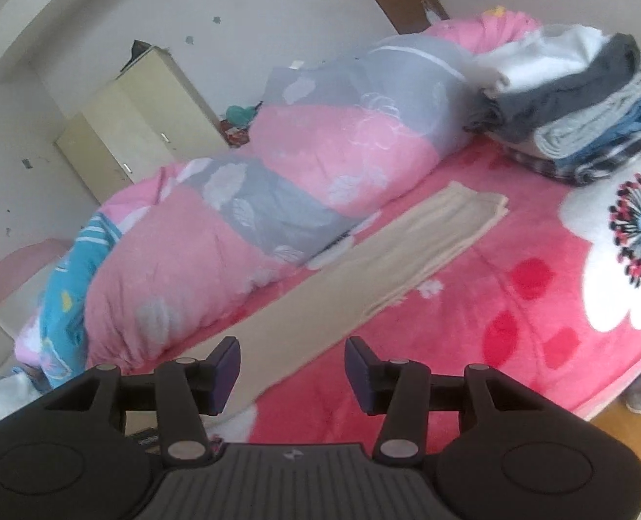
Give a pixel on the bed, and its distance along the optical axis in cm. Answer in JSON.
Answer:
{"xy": [516, 314], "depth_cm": 31.7}

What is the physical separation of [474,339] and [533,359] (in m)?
0.065

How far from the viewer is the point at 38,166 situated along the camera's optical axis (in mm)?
1846

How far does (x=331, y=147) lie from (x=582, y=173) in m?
0.426

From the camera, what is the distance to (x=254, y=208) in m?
0.642

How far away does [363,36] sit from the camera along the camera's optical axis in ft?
8.609

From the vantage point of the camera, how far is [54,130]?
217.5 cm

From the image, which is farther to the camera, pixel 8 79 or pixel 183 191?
pixel 8 79

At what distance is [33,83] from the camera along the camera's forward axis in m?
2.101

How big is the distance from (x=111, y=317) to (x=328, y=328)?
48.9cm

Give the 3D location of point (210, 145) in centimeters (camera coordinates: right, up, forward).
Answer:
(-74.9, 79.2, 235.6)

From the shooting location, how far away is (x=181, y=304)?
0.673 metres

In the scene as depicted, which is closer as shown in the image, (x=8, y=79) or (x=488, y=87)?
(x=488, y=87)

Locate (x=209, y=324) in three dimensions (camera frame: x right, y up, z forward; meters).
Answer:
(-0.229, -0.134, 0.726)

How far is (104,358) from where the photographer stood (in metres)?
0.710

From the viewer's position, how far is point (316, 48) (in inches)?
103.25

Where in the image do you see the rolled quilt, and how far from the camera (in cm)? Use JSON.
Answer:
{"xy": [278, 196], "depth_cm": 64.1}

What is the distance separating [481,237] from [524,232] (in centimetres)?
5.9

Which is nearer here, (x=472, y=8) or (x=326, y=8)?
(x=472, y=8)
